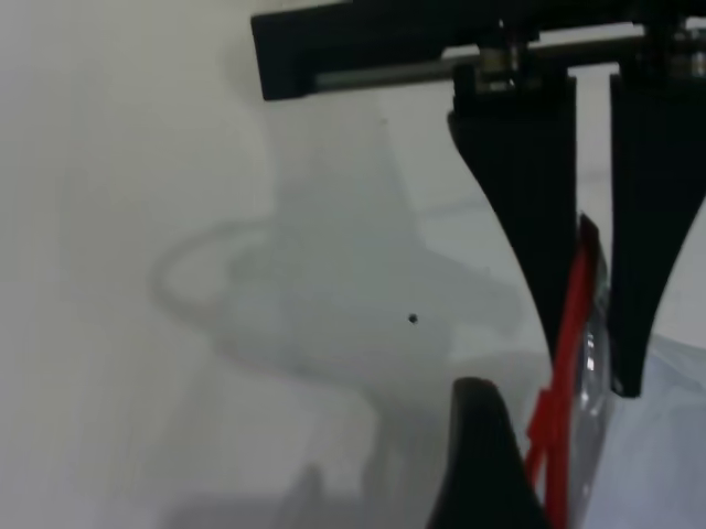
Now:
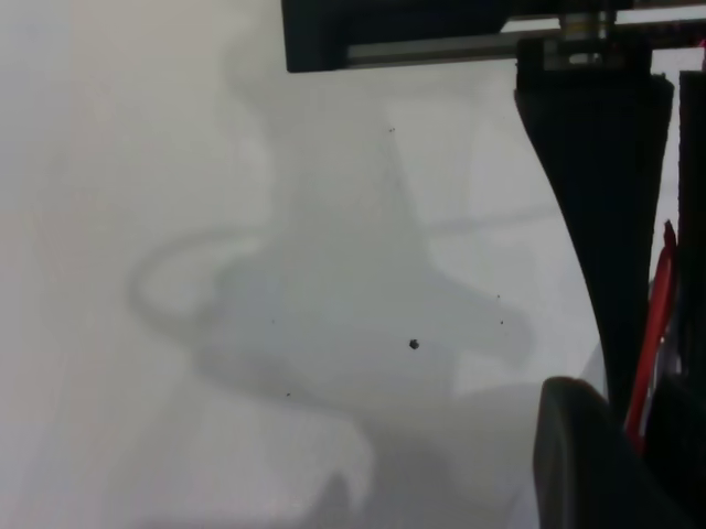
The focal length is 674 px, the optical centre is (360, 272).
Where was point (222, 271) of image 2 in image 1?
[234, 264]
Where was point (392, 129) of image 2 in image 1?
[383, 121]
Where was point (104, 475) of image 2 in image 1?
[143, 450]
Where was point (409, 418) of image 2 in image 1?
[410, 386]
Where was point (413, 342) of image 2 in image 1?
[411, 316]
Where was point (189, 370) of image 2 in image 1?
[210, 354]
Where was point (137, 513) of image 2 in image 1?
[174, 480]
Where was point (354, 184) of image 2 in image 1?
[350, 175]
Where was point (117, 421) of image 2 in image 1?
[151, 402]
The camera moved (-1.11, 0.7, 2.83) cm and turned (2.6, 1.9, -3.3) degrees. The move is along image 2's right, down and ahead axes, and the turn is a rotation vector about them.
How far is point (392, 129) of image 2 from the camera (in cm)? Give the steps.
Same point in image 1: (383, 121)
Lens distortion: small
Without the rotation = (383, 121) rotated by (-2.6, -1.9, 3.3) degrees = (368, 154)
Parallax in y = 154 - 129 = 25 px
Pixels from centre = 154 - 272 = -118 px
Depth = (focal length * move down - pixels from centre * move ahead) / parallax = (674 * 0.7 - (-118) * 2.83) / 25 = (471.8 - (-333.94)) / 25 = 805.74 / 25 = 32.2 cm
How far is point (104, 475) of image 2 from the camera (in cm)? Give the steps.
Same point in image 1: (143, 450)
Lens distortion: small
Without the rotation = (143, 450) rotated by (-2.6, -1.9, 3.3) degrees = (104, 472)
Parallax in y = 472 - 475 = -3 px, too small to triangulate
Depth ~ 24.9 cm
